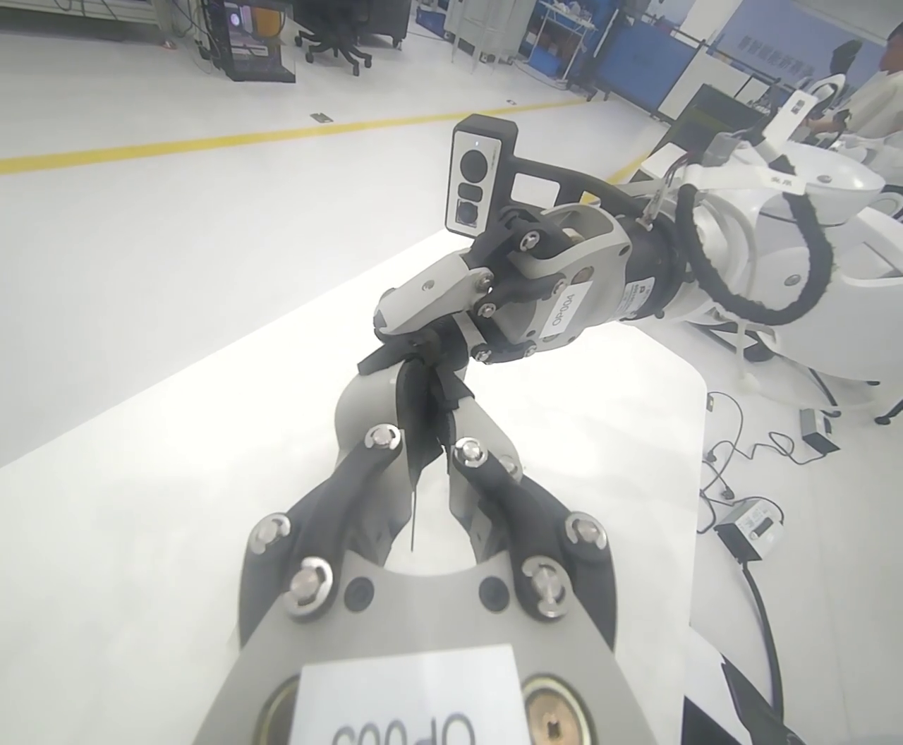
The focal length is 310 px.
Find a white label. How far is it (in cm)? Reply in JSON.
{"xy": [459, 697], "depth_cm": 4.6}
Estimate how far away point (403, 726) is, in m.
0.044
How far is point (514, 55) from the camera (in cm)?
424.6
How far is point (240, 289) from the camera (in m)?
1.236
